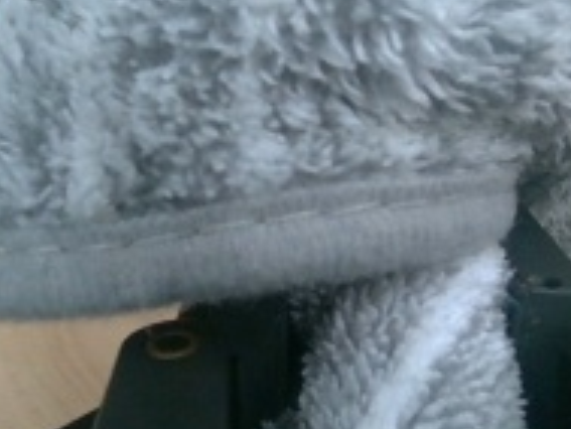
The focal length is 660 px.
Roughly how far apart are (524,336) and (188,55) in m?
0.050

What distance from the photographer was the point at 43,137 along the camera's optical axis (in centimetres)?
7.4

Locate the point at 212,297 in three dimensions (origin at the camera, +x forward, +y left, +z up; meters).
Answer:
(0.073, 0.008, -0.009)

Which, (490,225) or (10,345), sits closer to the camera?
(490,225)

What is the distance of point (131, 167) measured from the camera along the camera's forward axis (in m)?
0.071

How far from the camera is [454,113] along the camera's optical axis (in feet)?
0.240

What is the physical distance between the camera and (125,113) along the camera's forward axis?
7.1cm

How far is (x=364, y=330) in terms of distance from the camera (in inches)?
2.98

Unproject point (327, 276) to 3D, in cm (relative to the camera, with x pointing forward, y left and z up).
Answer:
(7.3, -0.5, -0.7)

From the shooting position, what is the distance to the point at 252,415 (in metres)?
0.078

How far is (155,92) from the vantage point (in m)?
0.070

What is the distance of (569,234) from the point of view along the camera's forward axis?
112 mm

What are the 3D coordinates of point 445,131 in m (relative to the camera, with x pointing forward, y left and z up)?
(0.074, -0.018, 0.010)

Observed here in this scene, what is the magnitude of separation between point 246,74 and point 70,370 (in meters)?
0.158

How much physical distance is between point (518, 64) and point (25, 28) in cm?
5.6

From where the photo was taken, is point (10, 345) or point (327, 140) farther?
point (10, 345)

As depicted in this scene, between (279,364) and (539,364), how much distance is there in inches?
1.21

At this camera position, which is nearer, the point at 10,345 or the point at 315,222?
the point at 315,222

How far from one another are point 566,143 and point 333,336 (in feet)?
0.126

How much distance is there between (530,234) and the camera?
3.48 inches
